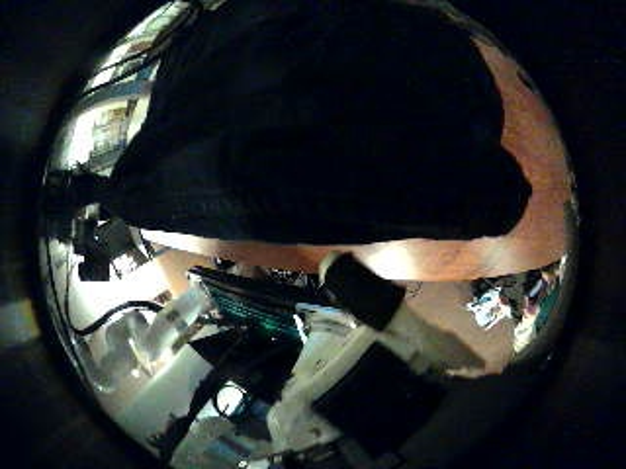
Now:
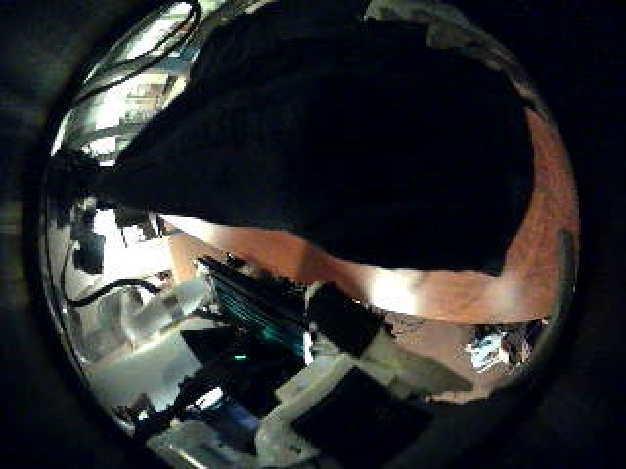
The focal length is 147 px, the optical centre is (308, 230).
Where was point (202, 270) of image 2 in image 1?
[195, 280]
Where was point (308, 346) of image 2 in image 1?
[302, 328]
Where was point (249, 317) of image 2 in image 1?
[248, 314]
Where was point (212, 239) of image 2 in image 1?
[200, 248]
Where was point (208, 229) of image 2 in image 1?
[195, 240]
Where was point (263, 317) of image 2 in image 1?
[260, 311]
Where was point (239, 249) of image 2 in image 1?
[219, 250]
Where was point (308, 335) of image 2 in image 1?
[299, 317]
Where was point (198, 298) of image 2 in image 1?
[197, 306]
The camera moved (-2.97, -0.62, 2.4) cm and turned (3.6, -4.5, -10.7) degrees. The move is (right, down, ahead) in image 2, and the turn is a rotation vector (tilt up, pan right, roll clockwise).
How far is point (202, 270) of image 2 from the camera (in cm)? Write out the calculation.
In image 1: (195, 280)
Lens distortion: too large to triangulate
Depth ≈ 40.9 cm
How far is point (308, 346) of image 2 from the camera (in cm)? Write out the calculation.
In image 1: (302, 328)
Lens distortion: too large to triangulate
Depth ≈ 23.6 cm
